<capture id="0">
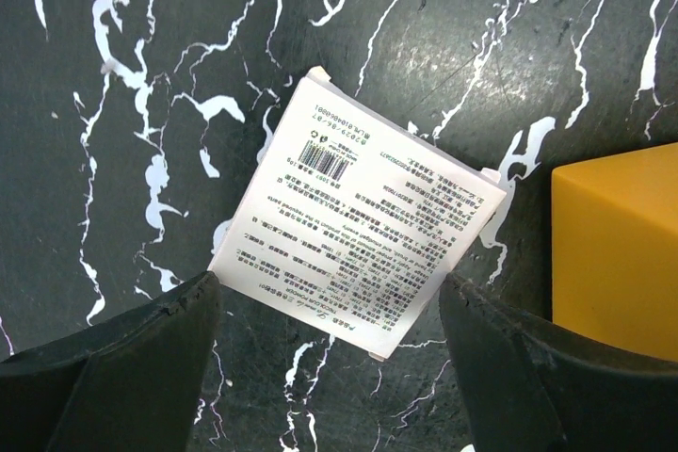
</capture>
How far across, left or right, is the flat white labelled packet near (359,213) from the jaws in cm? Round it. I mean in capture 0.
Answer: Right 1 cm
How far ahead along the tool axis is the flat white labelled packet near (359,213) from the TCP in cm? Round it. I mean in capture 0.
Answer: 1 cm
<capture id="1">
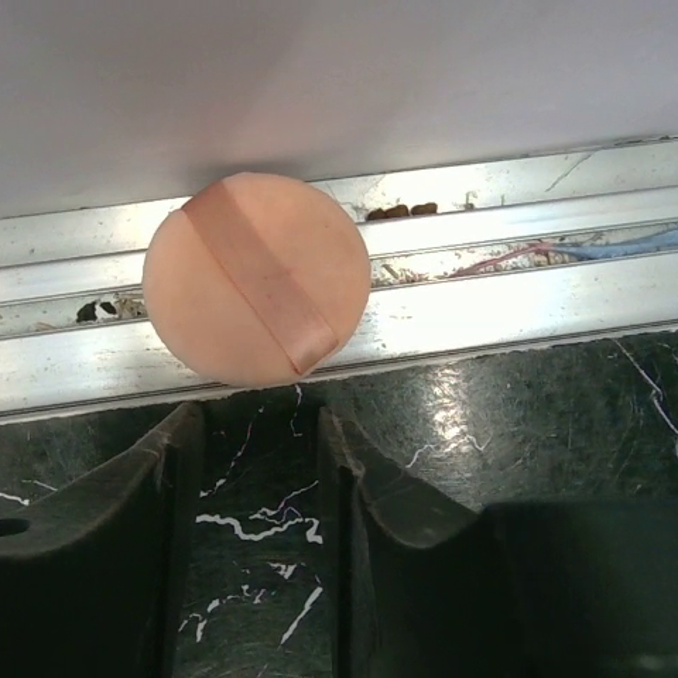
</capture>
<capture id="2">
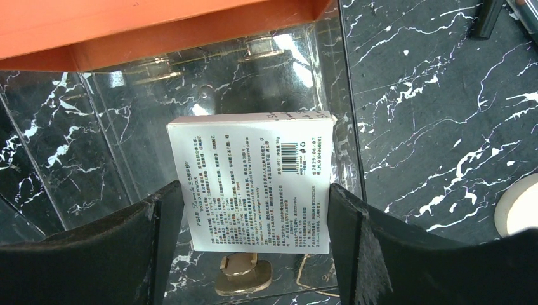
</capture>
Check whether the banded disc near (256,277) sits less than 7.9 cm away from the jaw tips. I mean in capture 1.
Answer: Yes
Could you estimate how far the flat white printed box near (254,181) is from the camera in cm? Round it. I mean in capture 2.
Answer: 14 cm
